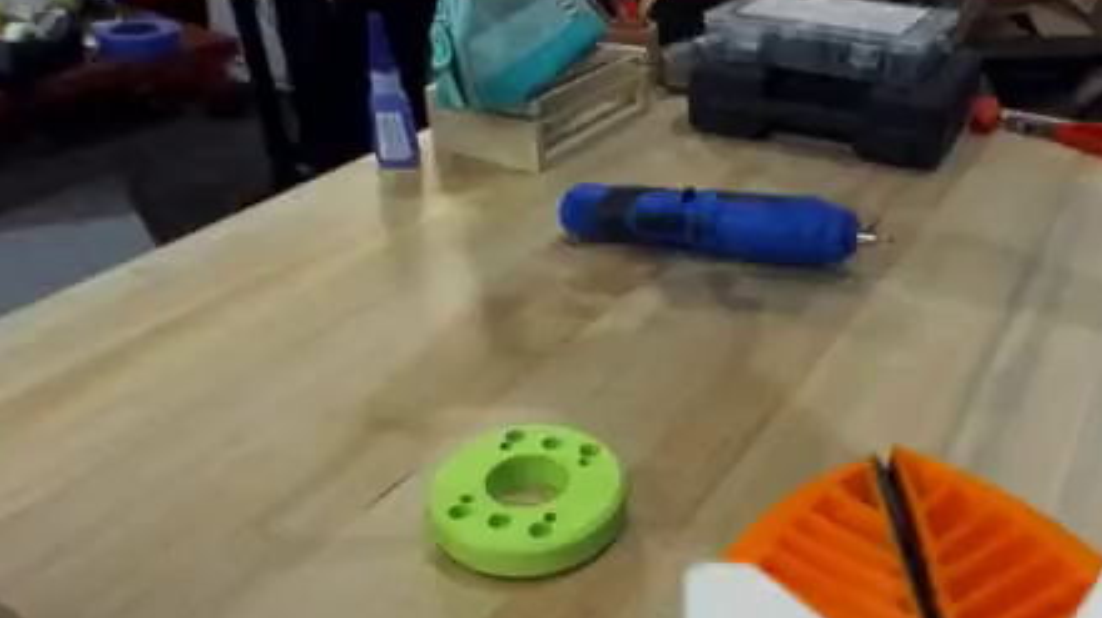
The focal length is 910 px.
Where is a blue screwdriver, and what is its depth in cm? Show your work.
Pixel: (795, 231)
Edges: (559, 216), (869, 234)
Span in the image = √((869 - 559)² + (234 - 216)²) = 311 px
Physical span ≈ 21.4 cm
Depth = focal length · physical span / span in the image = 910 · 21.4 / 311 = 62.6 cm
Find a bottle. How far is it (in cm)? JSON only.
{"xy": [394, 136], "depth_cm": 74.3}
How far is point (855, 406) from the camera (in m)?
0.504
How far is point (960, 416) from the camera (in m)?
0.499
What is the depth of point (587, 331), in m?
0.559
